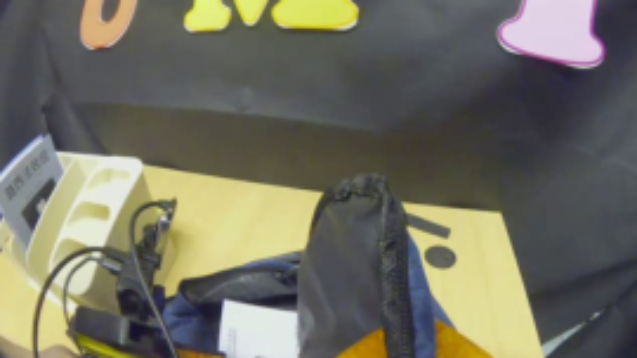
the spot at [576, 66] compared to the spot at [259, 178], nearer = spot at [576, 66]
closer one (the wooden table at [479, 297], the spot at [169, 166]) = wooden table at [479, 297]
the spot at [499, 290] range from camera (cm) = 44.5
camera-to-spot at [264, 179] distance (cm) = 72.4
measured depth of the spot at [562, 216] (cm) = 50.9
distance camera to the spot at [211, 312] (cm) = 39.4
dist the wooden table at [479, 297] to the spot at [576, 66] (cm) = 43.7
